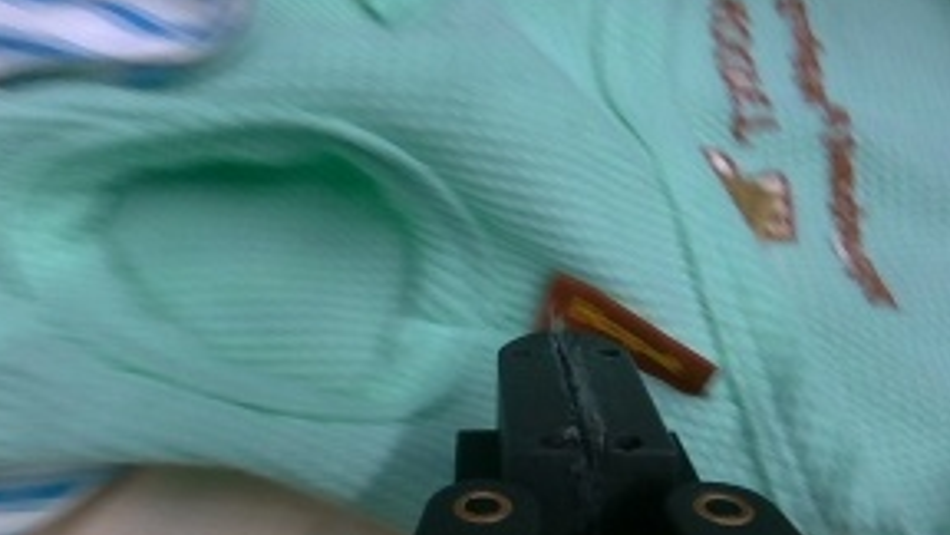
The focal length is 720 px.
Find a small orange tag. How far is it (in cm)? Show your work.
Pixel: (628, 328)
Opposite edges: (547, 296), (714, 375)
Span in the image = √((714 - 547)² + (375 - 296)²) = 185 px
Real span ≈ 2.8 cm
Distance from the camera = focal length × real span / span in the image = 720 × 2.8 / 185 = 10.9 cm
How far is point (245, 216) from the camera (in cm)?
11.9
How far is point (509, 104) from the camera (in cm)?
11.8
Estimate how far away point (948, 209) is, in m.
0.136
